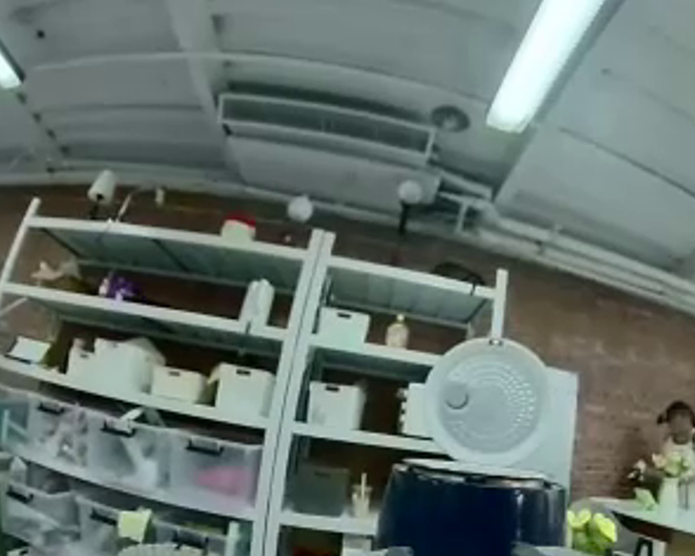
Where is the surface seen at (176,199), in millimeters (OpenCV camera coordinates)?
(-1288, -608, 2794)

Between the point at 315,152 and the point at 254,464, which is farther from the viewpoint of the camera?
the point at 315,152

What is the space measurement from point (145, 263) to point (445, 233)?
2.04 metres

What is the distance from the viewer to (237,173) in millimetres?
2738

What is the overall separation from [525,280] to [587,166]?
3.099 feet

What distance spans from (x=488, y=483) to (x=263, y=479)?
4.623ft

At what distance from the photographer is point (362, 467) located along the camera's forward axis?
1977 millimetres

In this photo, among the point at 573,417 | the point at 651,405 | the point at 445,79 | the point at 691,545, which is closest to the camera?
the point at 691,545

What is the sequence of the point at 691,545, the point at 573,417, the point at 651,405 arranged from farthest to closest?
the point at 651,405 > the point at 573,417 > the point at 691,545

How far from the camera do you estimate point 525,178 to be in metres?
2.33

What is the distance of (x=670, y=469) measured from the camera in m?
1.07

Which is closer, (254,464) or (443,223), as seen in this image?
(254,464)

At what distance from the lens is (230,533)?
4.476ft

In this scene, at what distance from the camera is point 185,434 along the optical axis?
1506 mm

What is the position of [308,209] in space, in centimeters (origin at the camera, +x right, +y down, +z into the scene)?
(-21.6, -37.4, 206.1)

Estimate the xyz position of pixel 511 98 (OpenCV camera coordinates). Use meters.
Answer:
(0.657, -0.821, 1.441)

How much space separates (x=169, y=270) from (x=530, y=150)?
7.763 ft

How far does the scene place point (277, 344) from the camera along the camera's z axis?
1.87m

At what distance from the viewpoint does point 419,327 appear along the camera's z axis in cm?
234.8

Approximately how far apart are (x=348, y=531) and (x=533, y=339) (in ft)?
6.00

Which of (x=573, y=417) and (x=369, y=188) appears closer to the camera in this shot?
(x=573, y=417)

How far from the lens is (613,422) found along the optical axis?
2.06 metres

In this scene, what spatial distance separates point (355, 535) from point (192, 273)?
6.240 ft
